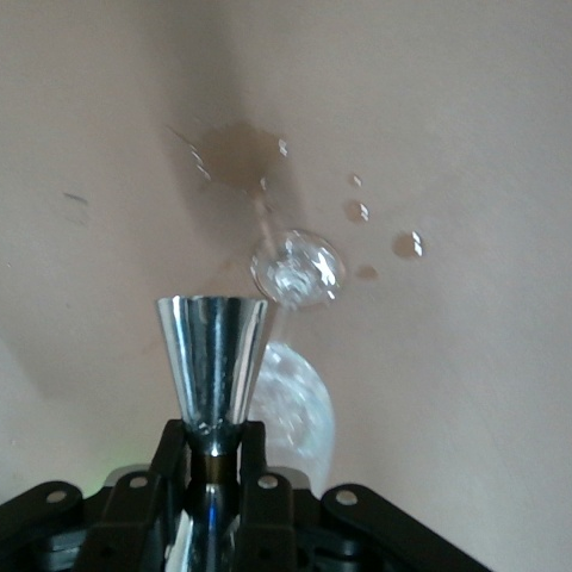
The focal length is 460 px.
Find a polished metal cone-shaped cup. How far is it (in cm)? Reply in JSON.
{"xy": [217, 336], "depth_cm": 13.6}
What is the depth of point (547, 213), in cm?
27.7
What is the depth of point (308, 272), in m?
0.342
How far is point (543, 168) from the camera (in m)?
0.262
